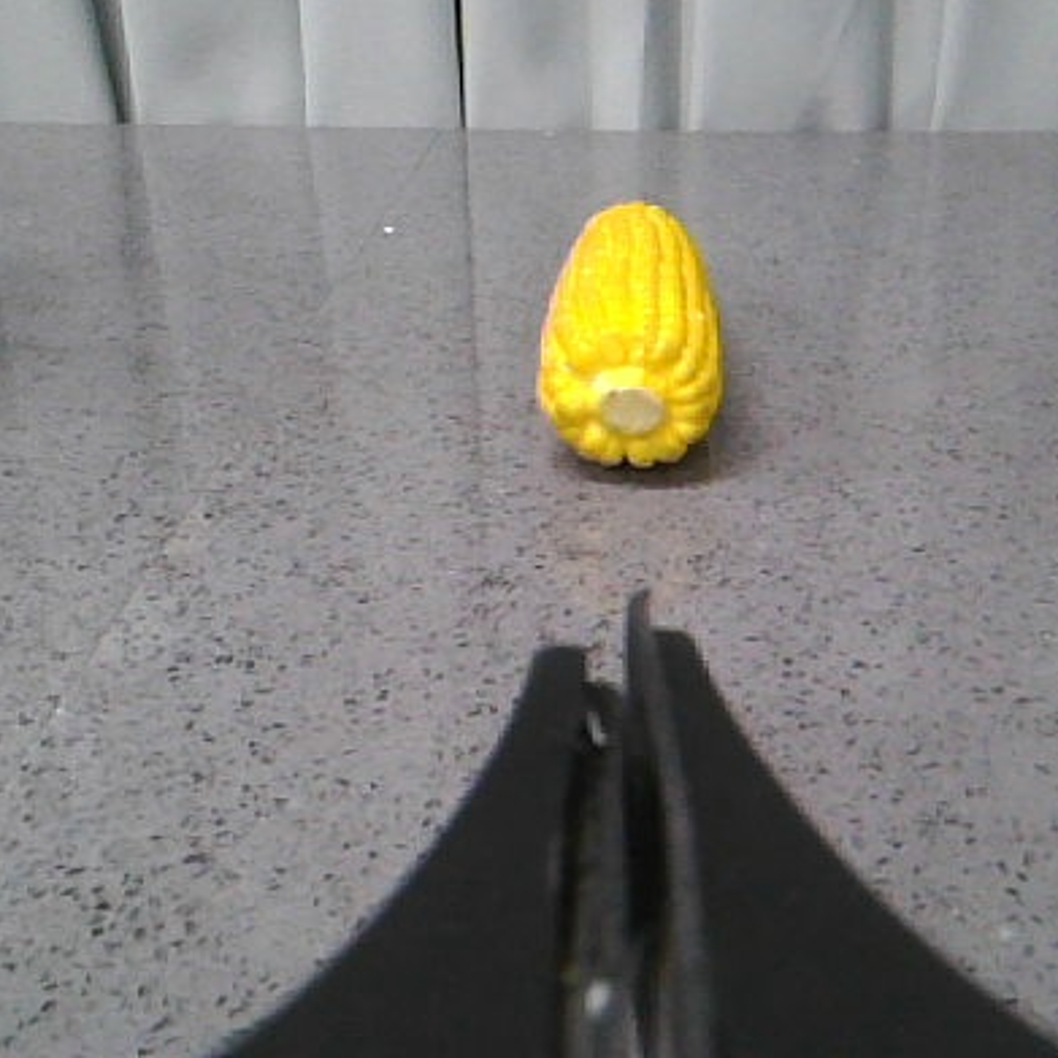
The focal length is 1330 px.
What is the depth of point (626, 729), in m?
0.097
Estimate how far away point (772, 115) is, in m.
0.761
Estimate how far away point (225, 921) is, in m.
0.222
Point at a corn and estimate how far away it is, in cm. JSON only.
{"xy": [634, 320], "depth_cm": 36.1}
